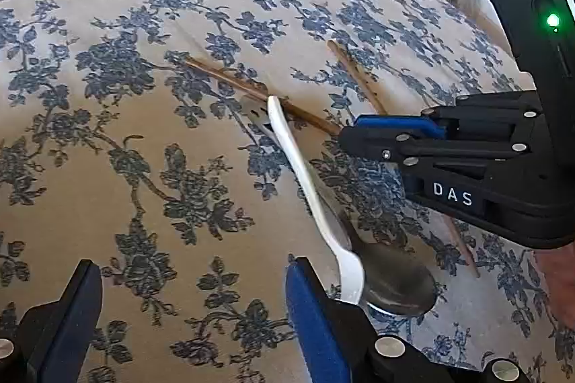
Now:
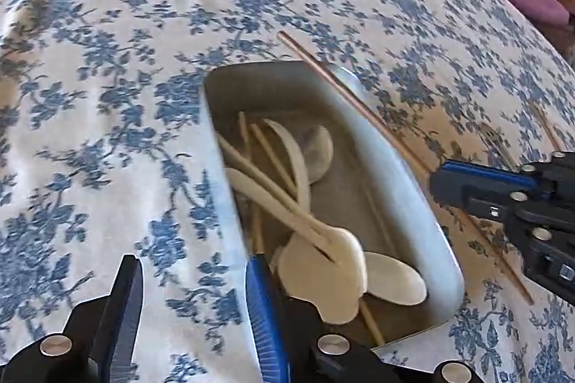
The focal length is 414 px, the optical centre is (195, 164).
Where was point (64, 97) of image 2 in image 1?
out of view
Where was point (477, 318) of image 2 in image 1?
out of view
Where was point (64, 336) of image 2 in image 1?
on the gripper
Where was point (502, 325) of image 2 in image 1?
out of view
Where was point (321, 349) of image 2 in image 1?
on the gripper
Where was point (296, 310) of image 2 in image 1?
on the gripper
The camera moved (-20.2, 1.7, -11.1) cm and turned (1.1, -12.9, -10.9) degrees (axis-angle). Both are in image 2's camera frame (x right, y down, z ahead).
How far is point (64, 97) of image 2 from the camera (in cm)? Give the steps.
Same point in image 1: out of view, so can't triangulate
Estimated depth ≈ 34.4 cm
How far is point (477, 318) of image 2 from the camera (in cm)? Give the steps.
Same point in image 1: out of view, so can't triangulate
Estimated depth ≈ 23.2 cm
